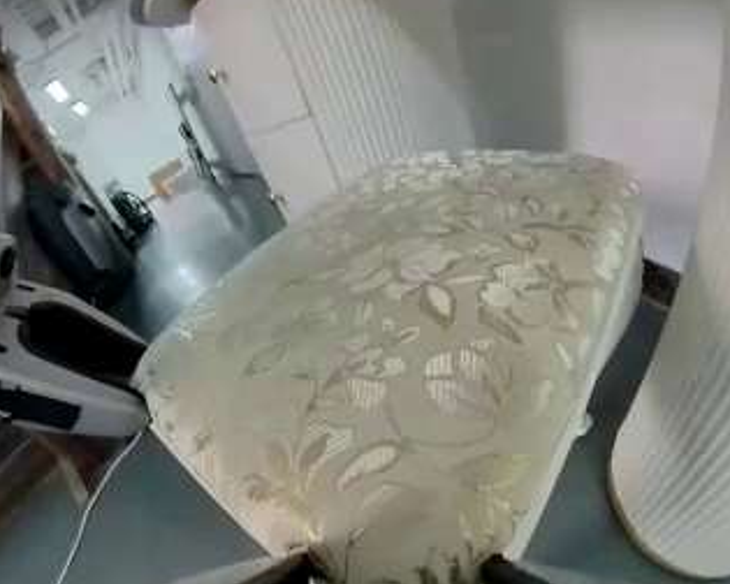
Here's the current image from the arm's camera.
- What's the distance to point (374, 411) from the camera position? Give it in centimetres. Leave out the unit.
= 10.5
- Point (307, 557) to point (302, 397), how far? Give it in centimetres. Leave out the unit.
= 5.2
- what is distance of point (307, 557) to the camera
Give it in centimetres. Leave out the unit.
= 8.0
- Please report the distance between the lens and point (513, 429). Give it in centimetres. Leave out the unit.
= 9.3
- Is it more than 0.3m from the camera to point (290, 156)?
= Yep.
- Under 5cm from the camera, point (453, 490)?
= Nope.
